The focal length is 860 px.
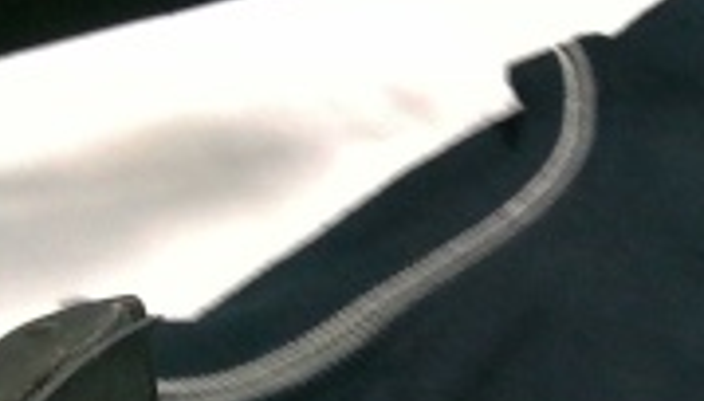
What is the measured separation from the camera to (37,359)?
3.21 inches

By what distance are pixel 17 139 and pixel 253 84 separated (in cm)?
8.3

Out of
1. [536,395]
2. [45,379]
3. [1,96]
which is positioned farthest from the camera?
[1,96]

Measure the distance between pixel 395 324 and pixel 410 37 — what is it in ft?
0.600

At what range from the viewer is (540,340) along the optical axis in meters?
0.199

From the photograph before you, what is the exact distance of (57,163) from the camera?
0.311m

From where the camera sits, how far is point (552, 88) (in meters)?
0.282

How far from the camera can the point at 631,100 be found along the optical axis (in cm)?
27.7

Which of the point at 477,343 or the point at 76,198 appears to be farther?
the point at 76,198

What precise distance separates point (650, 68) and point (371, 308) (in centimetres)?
14.4

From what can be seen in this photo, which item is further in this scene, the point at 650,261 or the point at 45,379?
the point at 650,261

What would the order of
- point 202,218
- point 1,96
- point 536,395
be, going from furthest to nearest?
point 1,96
point 202,218
point 536,395

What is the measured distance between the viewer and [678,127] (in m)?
0.265

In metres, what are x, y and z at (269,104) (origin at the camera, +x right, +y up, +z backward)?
(-0.028, 0.034, -0.328)

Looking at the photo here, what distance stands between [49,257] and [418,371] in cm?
12.7

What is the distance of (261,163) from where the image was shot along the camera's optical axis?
0.295m

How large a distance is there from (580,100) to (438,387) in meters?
0.123

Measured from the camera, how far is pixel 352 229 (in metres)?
0.247

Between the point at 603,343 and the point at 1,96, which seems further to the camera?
the point at 1,96

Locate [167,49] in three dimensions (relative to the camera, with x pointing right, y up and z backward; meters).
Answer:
(-0.072, 0.060, -0.377)

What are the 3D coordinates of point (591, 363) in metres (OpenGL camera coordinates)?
(0.056, -0.038, -0.191)

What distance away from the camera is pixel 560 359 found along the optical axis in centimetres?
19.3

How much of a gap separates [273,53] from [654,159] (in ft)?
0.560
